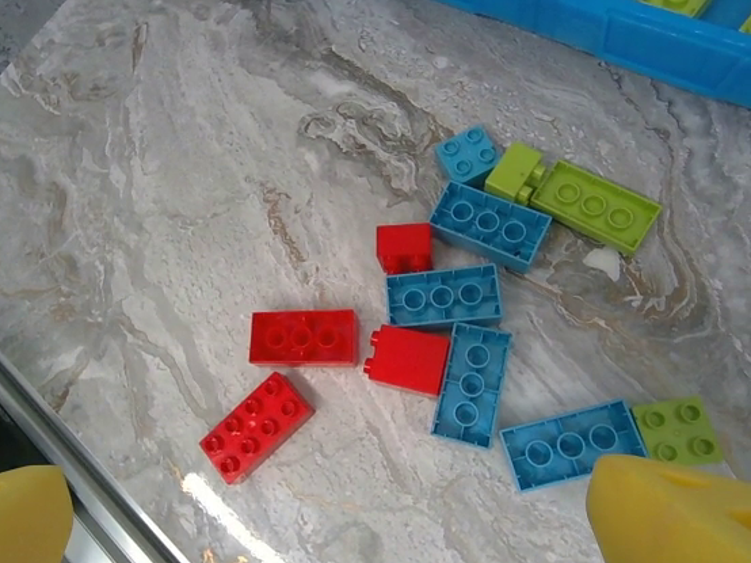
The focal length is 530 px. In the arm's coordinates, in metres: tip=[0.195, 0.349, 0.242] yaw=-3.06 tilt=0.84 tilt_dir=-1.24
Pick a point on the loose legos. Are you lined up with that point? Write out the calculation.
Loose legos: pixel (443, 296)
Spot straight below the gripper: (433, 484)
Error right in the image ≈ 0.018 m
Error up in the image ≈ 0.104 m
Image right, in the arm's axes = (cos(yaw), sin(yaw)) = (cos(-3.06), sin(-3.06)) = (-0.997, -0.082)
Image up, in the arm's axes = (-sin(yaw), cos(yaw)) = (0.082, -0.997)
Move = error right × image right + error up × image up = 0.018 × (-0.997, -0.082) + 0.104 × (0.082, -0.997) = (-0.009, -0.105) m
New position = tip + move = (0.195, 0.349) + (-0.009, -0.105) = (0.186, 0.244) m
Distance to move = √((-0.009)² + (-0.105)²) = 0.105 m
Lined up (within 0.02 m)? 0.105 ≥ 0.02, so no
